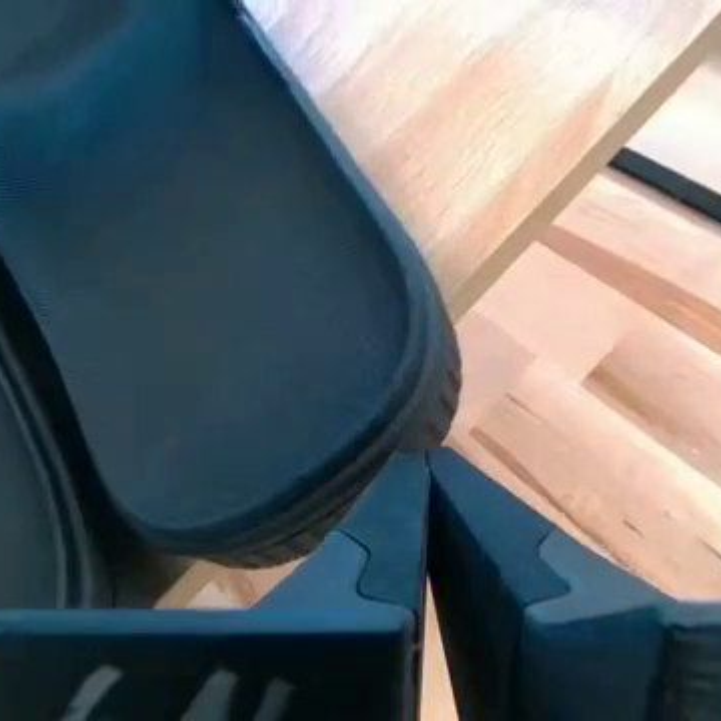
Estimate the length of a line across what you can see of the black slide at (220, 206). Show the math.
True span ≈ 8.2 cm
Edge pixels: (37, 316), (334, 139)
Span in pixels = √((334 - 37)² + (316 - 139)²) = 346 px
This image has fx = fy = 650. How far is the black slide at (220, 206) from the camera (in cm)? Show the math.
Distance = focal length × true span / span in pixels = 650 × 8.2 / 346 = 15.4 cm
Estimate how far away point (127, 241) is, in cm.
15.4
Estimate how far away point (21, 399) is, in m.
0.149
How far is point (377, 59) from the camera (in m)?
0.184
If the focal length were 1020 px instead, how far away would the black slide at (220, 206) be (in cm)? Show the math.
Distance = focal length × true span / span in pixels = 1020 × 8.2 / 346 = 24.2 cm
